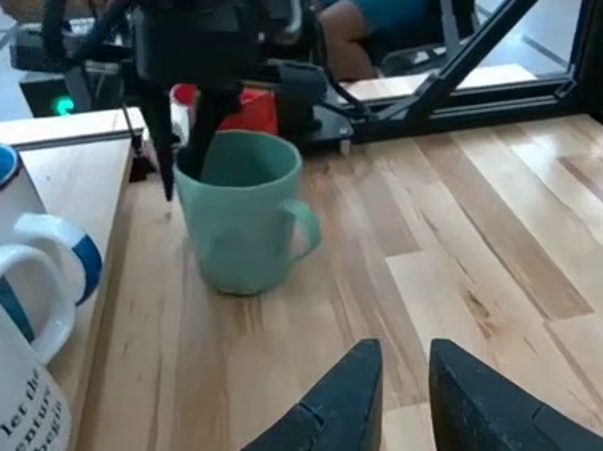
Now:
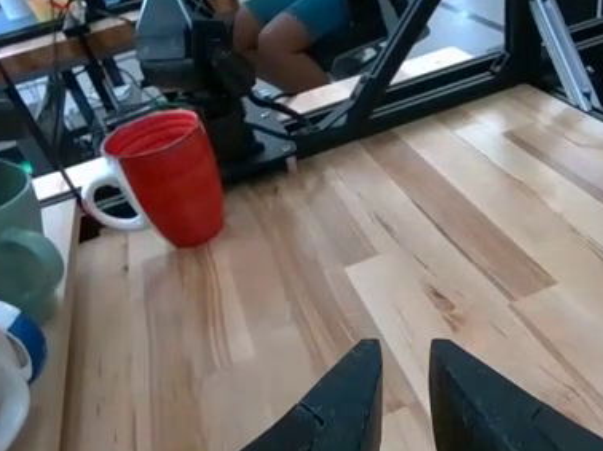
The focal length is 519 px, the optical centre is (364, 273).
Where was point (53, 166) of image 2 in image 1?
[92, 106]
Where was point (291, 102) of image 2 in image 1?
[349, 88]
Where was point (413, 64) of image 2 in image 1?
[480, 74]
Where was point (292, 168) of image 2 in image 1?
[345, 151]
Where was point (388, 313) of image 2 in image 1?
[423, 308]
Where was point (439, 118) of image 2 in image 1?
[496, 131]
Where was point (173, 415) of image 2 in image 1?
[199, 365]
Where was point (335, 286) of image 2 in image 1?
[374, 273]
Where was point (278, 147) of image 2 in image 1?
[335, 128]
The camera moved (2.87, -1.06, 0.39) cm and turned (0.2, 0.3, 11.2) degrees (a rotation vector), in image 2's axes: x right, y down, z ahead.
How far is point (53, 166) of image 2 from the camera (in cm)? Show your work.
Same point in image 1: (92, 106)
Lens distortion: small
Without the rotation = (92, 106) rotated by (-0.2, -0.3, -11.2) degrees = (62, 164)
Disparity in x = 62 - 53 = 9 px, too small to triangulate
Estimated depth: about 155.1 cm
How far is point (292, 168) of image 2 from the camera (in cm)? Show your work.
Same point in image 1: (345, 151)
Lens distortion: small
Without the rotation = (345, 151) rotated by (-0.2, -0.3, -11.2) degrees = (319, 159)
Disparity in x = 319 - 292 = 27 px
Pixels from centre = 319 - 364 = -45 px
Depth = (focal length * move right - pixels from centre * move ahead) / disparity = (519 * 2.87 - (-45) * 0.39) / 27 = (1489.53 - (-17.55)) / 27 = 1507.08 / 27 = 55.8 cm
